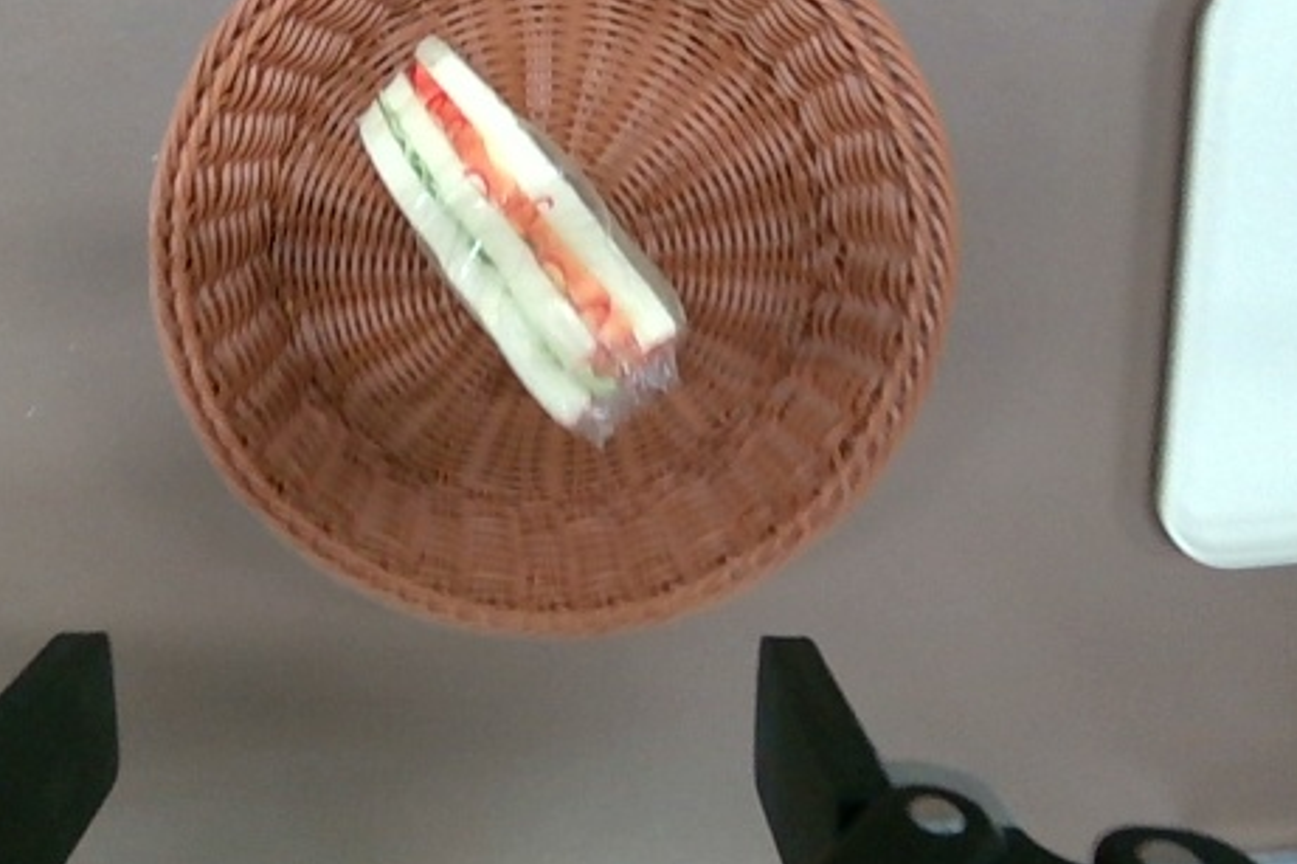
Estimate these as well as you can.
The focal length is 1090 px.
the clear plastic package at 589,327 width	0.055 m
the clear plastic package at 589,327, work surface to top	0.132 m
